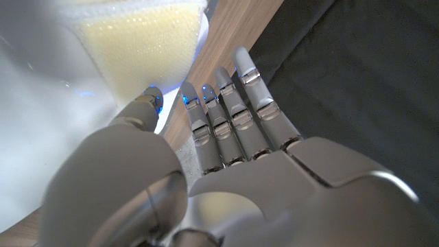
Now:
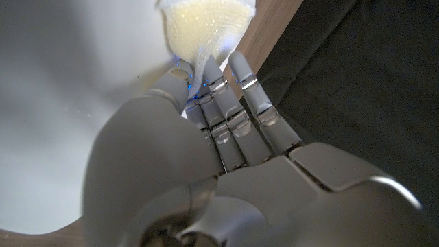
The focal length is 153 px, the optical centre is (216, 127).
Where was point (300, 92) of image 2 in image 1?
[284, 80]
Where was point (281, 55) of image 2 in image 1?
[269, 40]
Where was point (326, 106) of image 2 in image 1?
[306, 94]
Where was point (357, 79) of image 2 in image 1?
[336, 70]
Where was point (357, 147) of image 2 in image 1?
[330, 134]
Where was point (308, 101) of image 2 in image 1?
[291, 89]
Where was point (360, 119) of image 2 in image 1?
[335, 108]
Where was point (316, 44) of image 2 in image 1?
[302, 32]
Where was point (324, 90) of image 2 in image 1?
[306, 79]
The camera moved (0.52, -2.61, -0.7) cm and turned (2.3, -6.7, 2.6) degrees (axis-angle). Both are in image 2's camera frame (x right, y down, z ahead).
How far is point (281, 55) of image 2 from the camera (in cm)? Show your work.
Same point in image 1: (269, 40)
Lens distortion: small, but non-square pixels can throw off triangulation
Estimated depth ~ 38.0 cm
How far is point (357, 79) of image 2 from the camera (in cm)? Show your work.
Same point in image 1: (336, 70)
Lens distortion: small
With the camera's turn undone = (336, 70) rotated by (-2.3, 6.7, -2.6) degrees = (363, 65)
Disparity in y = 65 - 79 = -14 px
Pixels from centre = 65 - 127 = -62 px
Depth = (focal length * move down - pixels from centre * move ahead) / disparity = (153 * (-2.61) - (-62) * (-0.7)) / (-14) = (-399.33 - 43.4) / (-14) = -442.73 / (-14) = 31.6 cm
